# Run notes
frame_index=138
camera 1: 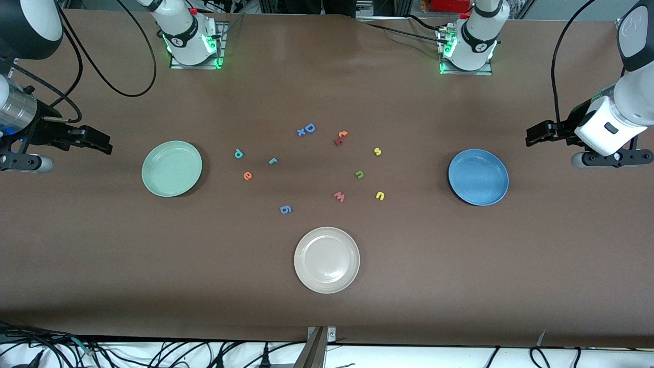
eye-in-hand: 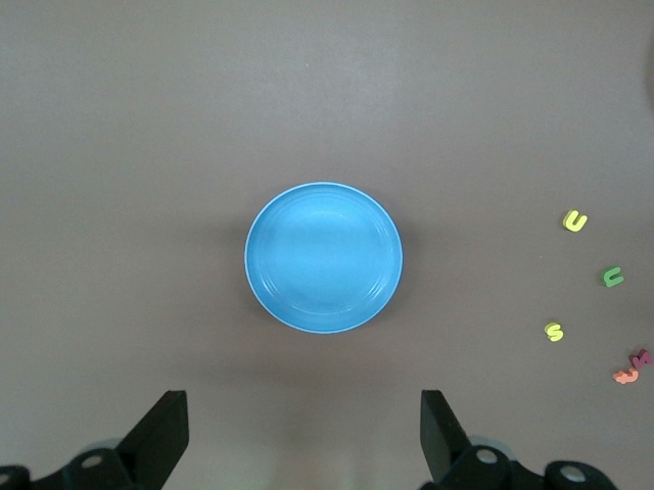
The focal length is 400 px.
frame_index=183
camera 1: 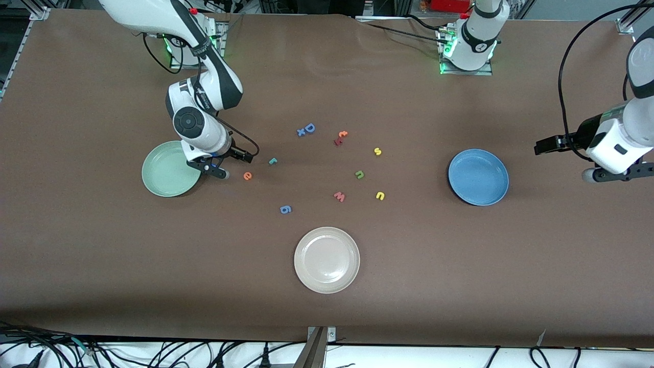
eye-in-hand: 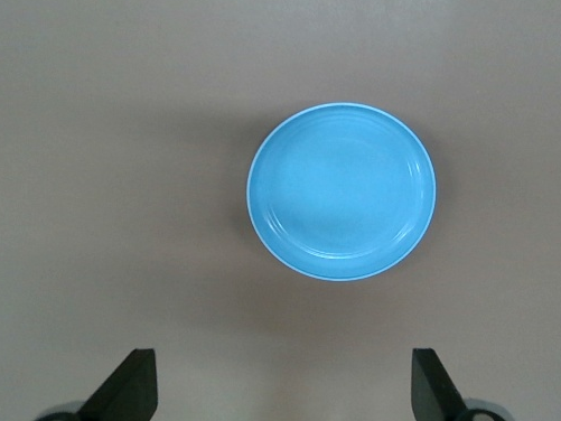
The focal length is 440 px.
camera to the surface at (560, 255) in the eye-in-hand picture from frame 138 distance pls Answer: 522 millimeters
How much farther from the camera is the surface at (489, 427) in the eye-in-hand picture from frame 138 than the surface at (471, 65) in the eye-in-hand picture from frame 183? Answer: 173 millimeters
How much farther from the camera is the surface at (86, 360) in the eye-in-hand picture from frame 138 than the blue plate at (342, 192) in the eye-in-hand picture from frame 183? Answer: 87 millimeters
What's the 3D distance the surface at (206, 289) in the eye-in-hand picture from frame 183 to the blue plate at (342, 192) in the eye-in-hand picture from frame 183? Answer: 202 millimeters
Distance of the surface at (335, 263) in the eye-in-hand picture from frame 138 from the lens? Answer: 516 millimeters
